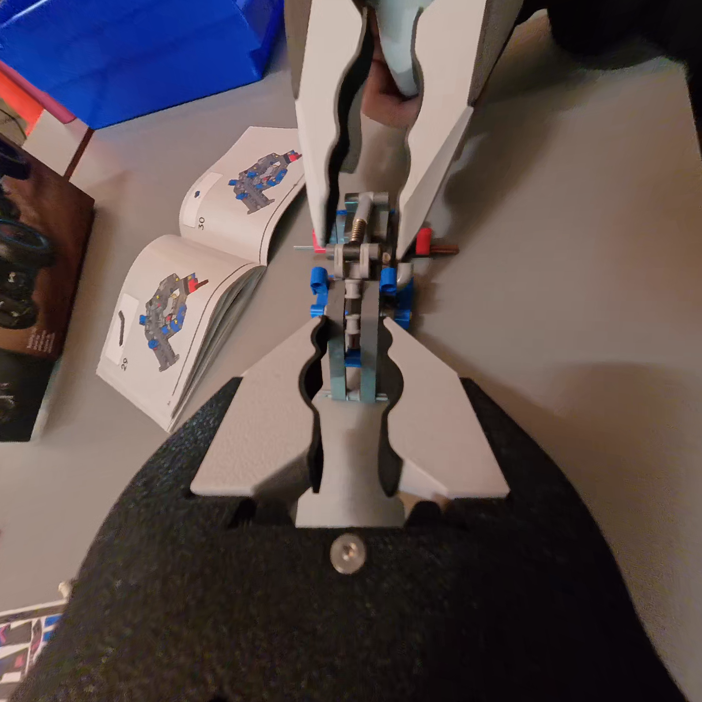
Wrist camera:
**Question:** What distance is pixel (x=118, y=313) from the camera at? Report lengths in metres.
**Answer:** 0.238 metres, roughly.

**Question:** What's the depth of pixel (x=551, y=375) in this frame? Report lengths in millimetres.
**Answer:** Pixel (x=551, y=375) sits about 144 millimetres away.

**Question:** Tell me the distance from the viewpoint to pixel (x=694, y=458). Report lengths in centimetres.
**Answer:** 11.9 centimetres or so.

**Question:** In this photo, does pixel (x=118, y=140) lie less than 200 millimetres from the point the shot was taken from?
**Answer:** nope

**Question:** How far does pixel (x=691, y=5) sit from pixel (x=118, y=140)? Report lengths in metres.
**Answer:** My estimate is 0.510 metres.

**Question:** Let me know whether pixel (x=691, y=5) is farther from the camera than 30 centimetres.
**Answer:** nope

